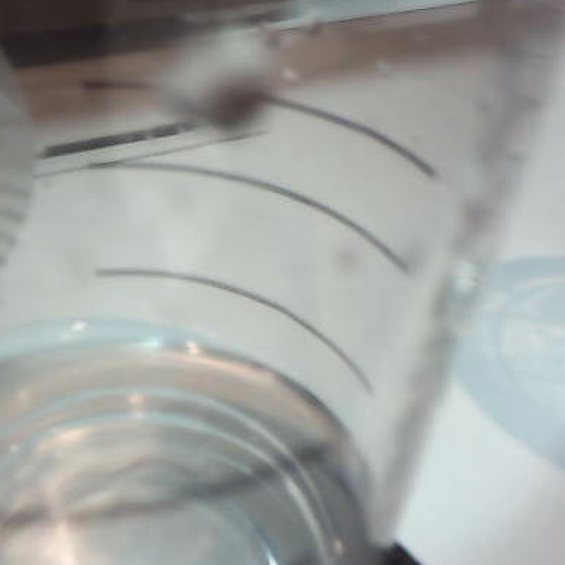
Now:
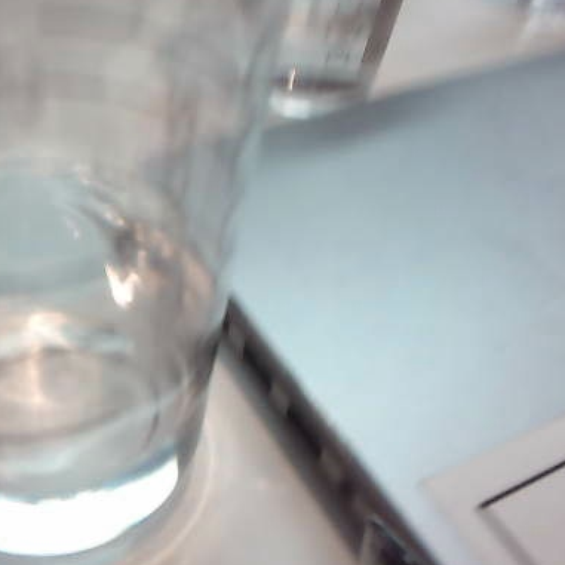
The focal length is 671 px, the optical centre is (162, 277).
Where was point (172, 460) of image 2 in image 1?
out of view
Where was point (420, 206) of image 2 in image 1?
out of view
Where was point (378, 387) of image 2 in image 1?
out of view
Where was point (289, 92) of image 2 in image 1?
out of view
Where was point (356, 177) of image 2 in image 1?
out of view
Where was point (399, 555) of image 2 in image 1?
on the gripper
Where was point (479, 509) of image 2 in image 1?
out of view
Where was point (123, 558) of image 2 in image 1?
out of view
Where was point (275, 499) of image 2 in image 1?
out of view
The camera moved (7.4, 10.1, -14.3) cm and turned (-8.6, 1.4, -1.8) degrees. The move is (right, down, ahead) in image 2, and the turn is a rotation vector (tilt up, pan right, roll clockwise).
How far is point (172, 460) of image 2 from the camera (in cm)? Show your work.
In image 1: out of view, so can't triangulate
Depth by eye ≈ 16.3 cm
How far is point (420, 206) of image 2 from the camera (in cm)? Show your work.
In image 1: out of view, so can't triangulate
Depth by eye ≈ 20.3 cm
